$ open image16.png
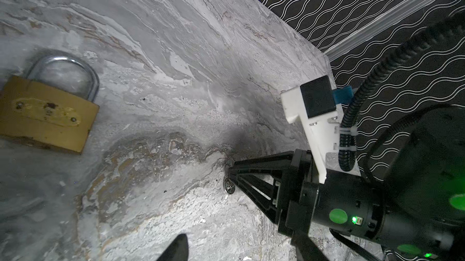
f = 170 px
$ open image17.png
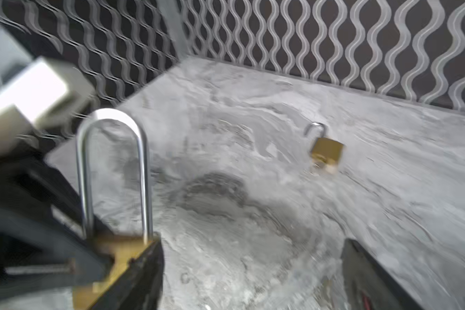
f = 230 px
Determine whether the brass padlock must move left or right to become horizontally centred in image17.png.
left
